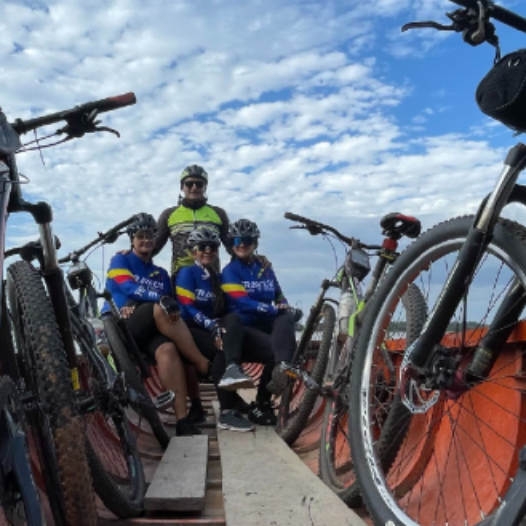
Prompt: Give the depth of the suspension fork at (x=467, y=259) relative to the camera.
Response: 139 centimeters

